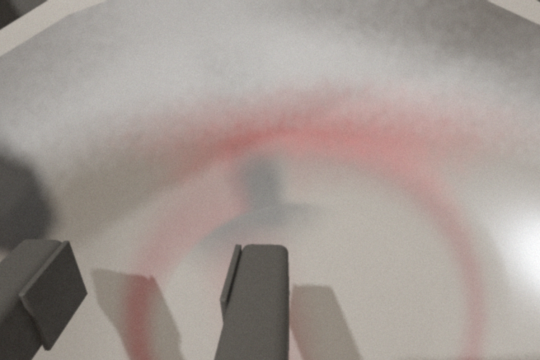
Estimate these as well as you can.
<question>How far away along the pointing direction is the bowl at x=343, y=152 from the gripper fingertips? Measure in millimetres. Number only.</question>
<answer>28</answer>
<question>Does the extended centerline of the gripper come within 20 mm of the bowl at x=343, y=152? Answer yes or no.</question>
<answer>no</answer>
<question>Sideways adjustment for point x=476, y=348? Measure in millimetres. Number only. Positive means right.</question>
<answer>82</answer>
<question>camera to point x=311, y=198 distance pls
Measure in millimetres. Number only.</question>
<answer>117</answer>
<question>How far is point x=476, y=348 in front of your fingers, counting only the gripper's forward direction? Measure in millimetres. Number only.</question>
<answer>17</answer>
